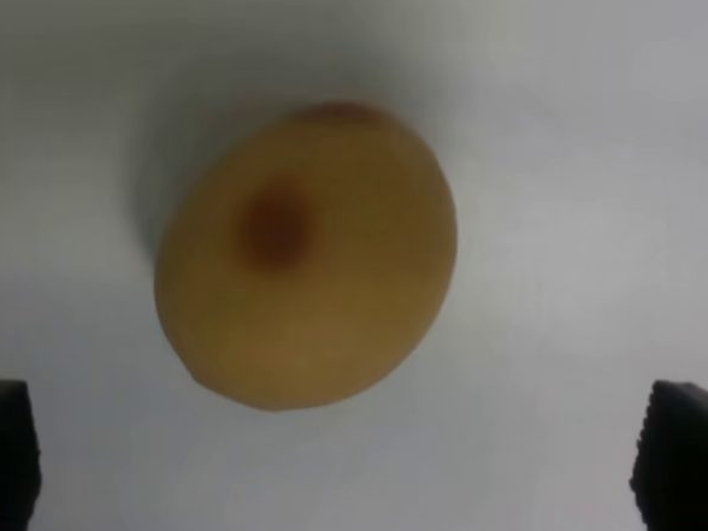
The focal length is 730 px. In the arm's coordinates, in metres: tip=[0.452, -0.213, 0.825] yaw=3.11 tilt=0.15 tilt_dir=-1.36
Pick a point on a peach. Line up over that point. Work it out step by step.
Peach: pixel (305, 260)
Going straight down, the gripper lands at: (338, 381)
Offset right in the image ≈ -0.007 m
Offset up in the image ≈ 0.024 m
Image right, in the arm's axes = (cos(yaw), sin(yaw)) = (cos(3.11), sin(3.11)) = (-1.000, 0.032)
Image up, in the arm's axes = (-sin(yaw), cos(yaw)) = (-0.032, -1.000)
Move = offset right × image right + offset up × image up = -0.007 × (-1.000, 0.032) + 0.024 × (-0.032, -1.000) = (0.006, -0.024) m
Goal = tip + move = (0.452, -0.213) + (0.006, -0.024) = (0.458, -0.237) m
Length of the move = √(0.006² + (-0.024)²) = 0.025 m
Lined up before moving (within 0.02 m)? 0.025 ≥ 0.02, so no
